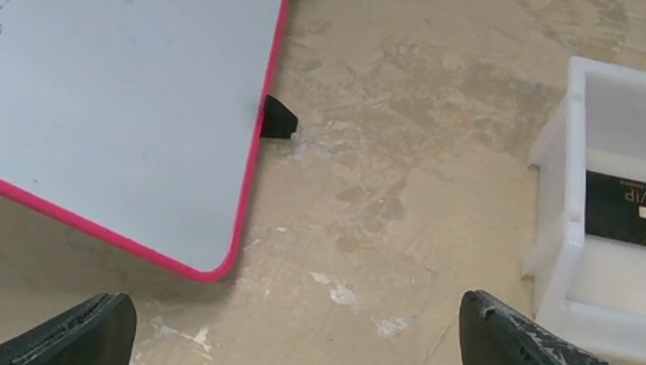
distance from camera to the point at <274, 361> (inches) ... 14.5
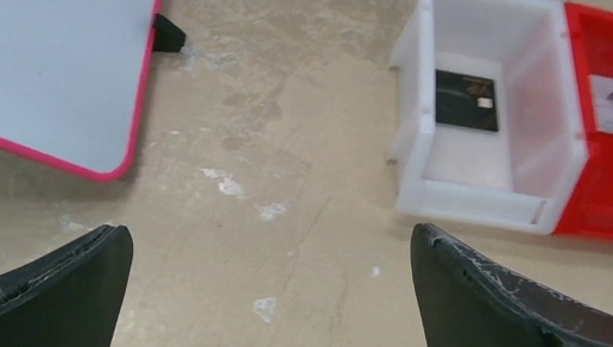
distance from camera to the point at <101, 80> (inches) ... 13.5
